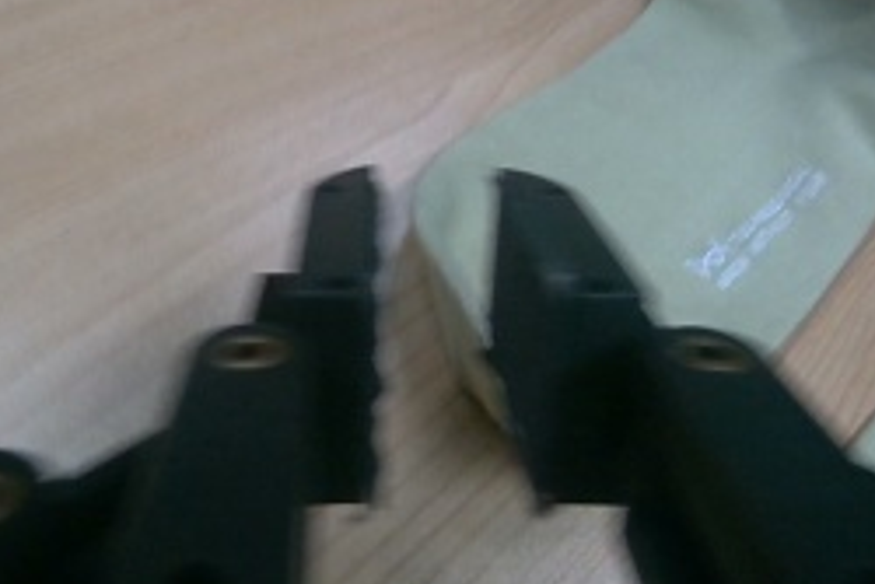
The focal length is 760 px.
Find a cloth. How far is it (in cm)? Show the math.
Position in the image: (736, 131)
Endpoints: (580, 67), (800, 321)
Apparent size = sqrt((800 - 580)^2 + (321 - 67)^2) = 336 px
True size ≈ 8.0 cm
Depth = focal length * true size / apparent size = 760 * 8.0 / 336 = 18.1 cm
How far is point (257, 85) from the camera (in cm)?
17.7
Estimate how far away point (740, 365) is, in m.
0.07
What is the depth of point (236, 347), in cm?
7.4
